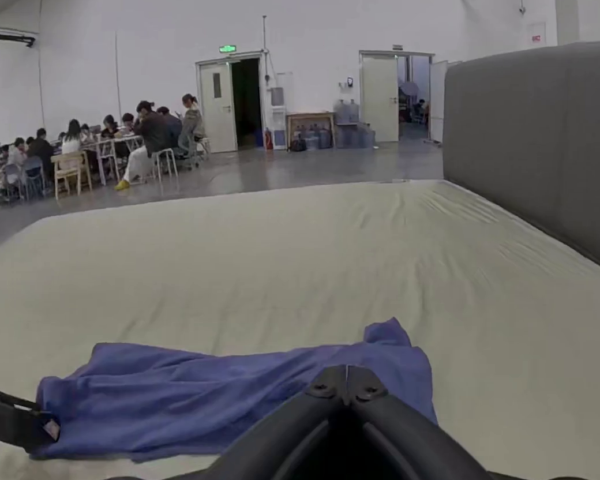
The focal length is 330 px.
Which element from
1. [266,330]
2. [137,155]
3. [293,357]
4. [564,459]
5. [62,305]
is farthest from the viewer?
[137,155]

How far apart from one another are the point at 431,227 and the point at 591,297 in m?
0.444

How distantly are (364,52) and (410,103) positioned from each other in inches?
74.15

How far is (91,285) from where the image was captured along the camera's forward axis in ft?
2.189

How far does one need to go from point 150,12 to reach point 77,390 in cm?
812.5

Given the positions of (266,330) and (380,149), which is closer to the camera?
(266,330)

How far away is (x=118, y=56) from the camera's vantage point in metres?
6.082

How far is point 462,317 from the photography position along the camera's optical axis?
0.464 m

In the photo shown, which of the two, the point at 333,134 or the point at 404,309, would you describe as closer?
the point at 404,309

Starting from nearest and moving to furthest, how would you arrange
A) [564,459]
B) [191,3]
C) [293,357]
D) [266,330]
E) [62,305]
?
1. [564,459]
2. [293,357]
3. [266,330]
4. [62,305]
5. [191,3]

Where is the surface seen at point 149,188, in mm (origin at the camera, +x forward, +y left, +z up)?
(4267, 2104, 699)

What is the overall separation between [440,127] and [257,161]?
391.3cm

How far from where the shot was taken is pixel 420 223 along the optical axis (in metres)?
0.844

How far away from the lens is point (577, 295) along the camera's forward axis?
1.469 feet

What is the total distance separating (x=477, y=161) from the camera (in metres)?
1.011

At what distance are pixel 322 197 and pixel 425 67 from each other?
7.515 m

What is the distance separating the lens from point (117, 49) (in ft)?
19.709

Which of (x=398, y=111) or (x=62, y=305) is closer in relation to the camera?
(x=62, y=305)

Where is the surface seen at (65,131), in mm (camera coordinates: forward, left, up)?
(6577, 5885, 2590)

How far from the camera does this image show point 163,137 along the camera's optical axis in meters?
4.540

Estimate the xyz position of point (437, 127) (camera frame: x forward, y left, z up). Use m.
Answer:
(6.437, -2.949, 2.466)

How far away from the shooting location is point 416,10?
5.873m

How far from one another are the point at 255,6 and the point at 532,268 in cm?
746.7
